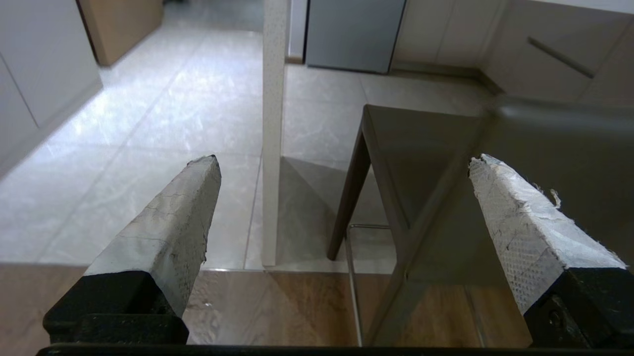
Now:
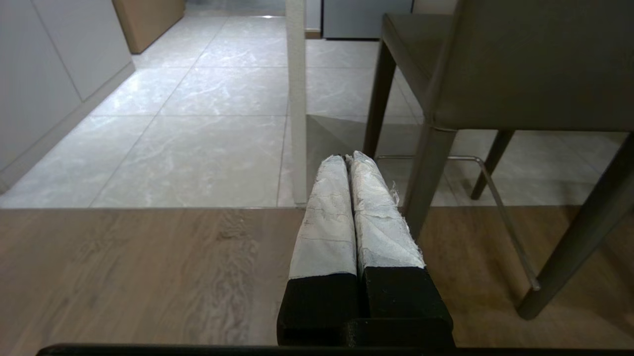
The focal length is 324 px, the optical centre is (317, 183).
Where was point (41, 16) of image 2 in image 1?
out of view
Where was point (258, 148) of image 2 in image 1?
[228, 195]
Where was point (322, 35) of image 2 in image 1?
[304, 61]
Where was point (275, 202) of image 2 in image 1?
[242, 264]
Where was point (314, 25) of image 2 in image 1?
[296, 49]
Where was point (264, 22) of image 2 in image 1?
[246, 40]
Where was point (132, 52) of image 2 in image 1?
[99, 64]
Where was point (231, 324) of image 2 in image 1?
out of view
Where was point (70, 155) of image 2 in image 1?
[19, 192]
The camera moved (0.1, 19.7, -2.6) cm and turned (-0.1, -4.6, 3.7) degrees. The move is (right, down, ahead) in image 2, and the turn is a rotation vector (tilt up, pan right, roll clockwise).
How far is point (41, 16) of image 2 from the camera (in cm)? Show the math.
Same point in image 1: out of view, so can't triangulate
Estimated depth ≈ 115.7 cm
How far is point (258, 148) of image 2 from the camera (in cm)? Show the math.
Same point in image 1: (228, 195)
Lens distortion: small
Corrected for the turn = (228, 195) rotated by (0.1, 4.6, -3.7) degrees = (256, 199)
Parallax in y = 199 - 148 = 51 px
Pixels from centre = 199 - 183 = 16 px
Depth = (focal length · move down - pixels from centre · move ahead) / parallax = (324 · 19.7 - 16 · (-2.6)) / 51 = (6382.8 - (-41.6)) / 51 = 6424.4 / 51 = 126.0 cm
